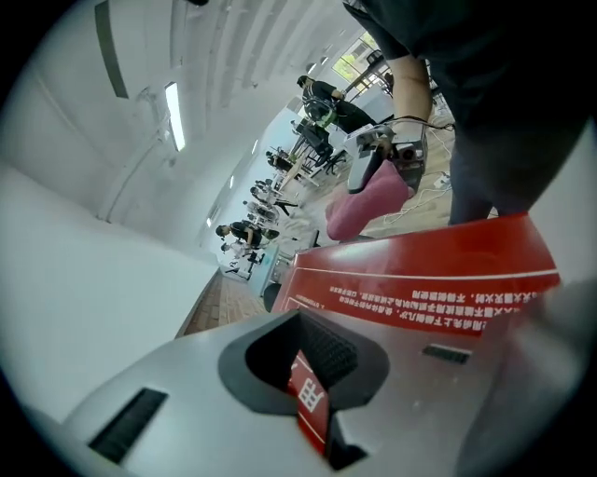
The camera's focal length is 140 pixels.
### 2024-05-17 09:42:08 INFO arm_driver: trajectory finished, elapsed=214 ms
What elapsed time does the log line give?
214 ms

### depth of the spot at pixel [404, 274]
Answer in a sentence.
The spot at pixel [404, 274] is at a depth of 0.07m.

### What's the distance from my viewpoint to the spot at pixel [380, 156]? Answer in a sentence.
The range from the camera to the spot at pixel [380, 156] is 0.19m.

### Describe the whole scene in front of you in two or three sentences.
A tilted fisheye view shows a bright white room with several people at workstations in the background. Close by, a red item printed with white writing lies next to a grey gripper-like part, and a person in dark clothes stands with an arm reaching down near a device and something pink.

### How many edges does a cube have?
12 edges

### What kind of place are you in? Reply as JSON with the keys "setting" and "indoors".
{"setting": "a large white room with people at workstations", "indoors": true}

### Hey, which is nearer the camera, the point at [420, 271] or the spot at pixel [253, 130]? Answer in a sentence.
In the depth comparison of the point at [420, 271] and the spot at pixel [253, 130], the closer one is the point at [420, 271].

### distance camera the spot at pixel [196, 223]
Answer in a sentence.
The camera's distance to the spot at pixel [196, 223] comes out to 2.74m.

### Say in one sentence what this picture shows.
It shows a wide-angle view of a busy white room, with a grey device and a red printed item in the foreground and people in the background.

